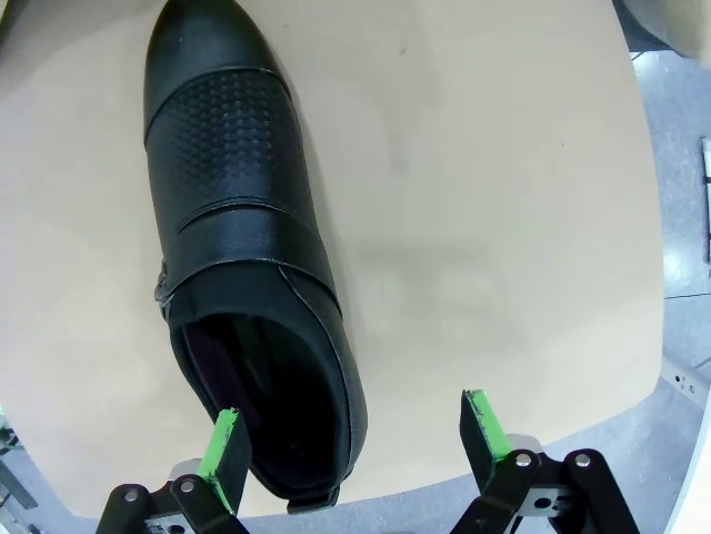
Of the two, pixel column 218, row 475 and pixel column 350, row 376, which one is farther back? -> Pixel column 350, row 376
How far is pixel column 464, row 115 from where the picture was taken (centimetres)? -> 21.4 centimeters
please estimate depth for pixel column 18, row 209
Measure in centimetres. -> 22.4 centimeters
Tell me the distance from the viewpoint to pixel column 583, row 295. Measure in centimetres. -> 24.5 centimeters
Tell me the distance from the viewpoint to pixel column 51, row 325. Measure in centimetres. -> 24.8 centimeters
